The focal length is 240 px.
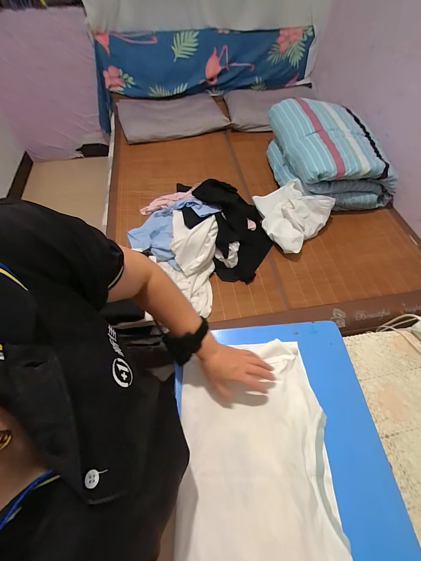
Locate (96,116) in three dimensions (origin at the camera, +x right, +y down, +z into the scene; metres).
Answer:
(-0.925, -1.335, 1.966)

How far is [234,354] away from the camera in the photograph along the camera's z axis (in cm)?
47.2

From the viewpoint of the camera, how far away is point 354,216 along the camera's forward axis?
1.30 m

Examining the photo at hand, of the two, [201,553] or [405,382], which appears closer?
[201,553]

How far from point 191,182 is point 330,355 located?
1204mm

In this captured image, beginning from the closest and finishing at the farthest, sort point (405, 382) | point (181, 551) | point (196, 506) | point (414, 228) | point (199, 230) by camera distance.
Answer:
point (181, 551), point (196, 506), point (405, 382), point (199, 230), point (414, 228)

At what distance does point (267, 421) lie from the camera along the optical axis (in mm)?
479

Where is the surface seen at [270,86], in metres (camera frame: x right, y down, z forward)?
(0.492, -1.598, 1.990)

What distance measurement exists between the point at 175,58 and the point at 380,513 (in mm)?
2422

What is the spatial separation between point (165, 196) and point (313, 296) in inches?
35.57

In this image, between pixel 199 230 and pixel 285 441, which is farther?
pixel 199 230

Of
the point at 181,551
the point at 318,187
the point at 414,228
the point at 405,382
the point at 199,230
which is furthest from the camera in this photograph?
the point at 414,228

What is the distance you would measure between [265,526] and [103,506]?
385mm

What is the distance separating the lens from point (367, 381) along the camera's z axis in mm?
548

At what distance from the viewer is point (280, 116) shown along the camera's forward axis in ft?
4.57

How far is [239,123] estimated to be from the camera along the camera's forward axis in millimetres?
1734

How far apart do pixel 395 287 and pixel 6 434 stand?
1326 millimetres

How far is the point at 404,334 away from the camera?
0.61 metres

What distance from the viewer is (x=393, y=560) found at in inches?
16.68

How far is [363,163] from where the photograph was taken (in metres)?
1.08

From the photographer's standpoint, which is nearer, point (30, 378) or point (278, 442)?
point (30, 378)

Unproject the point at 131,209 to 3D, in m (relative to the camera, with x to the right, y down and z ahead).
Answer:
(-0.420, -0.378, 1.284)

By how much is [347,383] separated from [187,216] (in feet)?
2.69
